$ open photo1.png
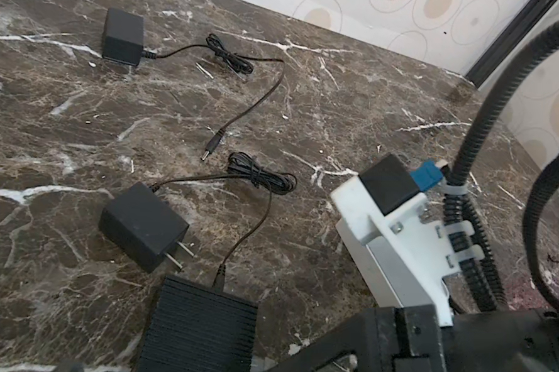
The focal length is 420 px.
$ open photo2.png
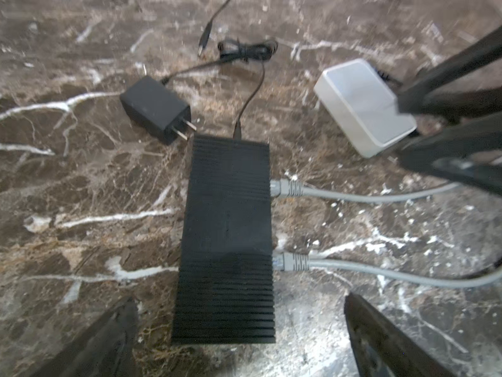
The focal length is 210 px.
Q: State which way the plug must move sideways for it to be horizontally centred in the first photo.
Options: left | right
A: right
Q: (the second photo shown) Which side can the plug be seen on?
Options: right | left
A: left
